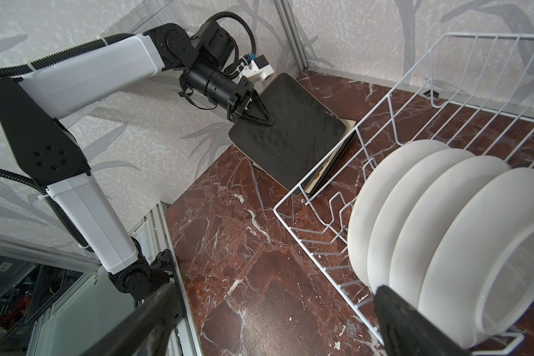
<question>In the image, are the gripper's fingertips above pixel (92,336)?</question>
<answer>yes</answer>
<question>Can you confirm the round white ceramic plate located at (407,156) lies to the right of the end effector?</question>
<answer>yes</answer>
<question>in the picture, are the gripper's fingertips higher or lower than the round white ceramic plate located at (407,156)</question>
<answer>lower</answer>
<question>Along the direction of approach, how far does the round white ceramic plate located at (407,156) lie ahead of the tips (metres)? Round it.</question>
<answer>0.14 metres</answer>
